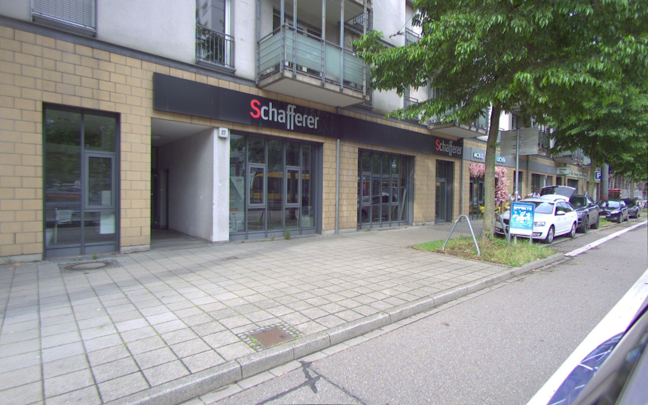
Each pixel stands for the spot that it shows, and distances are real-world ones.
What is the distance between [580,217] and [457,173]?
207 inches

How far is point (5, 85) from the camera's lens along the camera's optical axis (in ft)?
19.9

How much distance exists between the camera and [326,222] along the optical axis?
11.2m

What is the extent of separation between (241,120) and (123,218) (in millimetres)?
3653

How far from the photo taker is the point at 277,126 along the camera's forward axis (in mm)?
9668

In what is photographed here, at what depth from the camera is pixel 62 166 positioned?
9.04 meters

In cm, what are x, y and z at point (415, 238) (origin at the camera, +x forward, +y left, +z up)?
(1074, -309, -122)

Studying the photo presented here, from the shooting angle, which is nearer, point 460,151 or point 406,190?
point 406,190

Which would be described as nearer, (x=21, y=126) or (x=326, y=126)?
(x=21, y=126)

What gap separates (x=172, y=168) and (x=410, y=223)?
387 inches

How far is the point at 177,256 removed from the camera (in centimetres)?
709

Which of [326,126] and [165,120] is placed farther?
[326,126]

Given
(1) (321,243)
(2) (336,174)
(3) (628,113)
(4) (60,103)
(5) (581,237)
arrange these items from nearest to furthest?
(4) (60,103)
(1) (321,243)
(2) (336,174)
(5) (581,237)
(3) (628,113)

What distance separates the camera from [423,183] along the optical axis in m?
14.9

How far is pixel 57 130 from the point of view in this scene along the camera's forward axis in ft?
31.3

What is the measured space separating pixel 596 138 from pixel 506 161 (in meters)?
5.02

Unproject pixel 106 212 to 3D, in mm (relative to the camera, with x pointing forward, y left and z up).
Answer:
(7648, 4876, -306)

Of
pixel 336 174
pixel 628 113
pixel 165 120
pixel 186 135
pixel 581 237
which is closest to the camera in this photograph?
pixel 165 120

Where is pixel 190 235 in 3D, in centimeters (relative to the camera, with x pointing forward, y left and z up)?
(999, 384, -107)

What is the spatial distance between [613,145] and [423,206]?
13.0m

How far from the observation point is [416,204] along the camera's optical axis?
47.9ft

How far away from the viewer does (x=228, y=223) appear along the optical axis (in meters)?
10.6

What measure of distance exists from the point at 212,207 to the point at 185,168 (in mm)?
2340
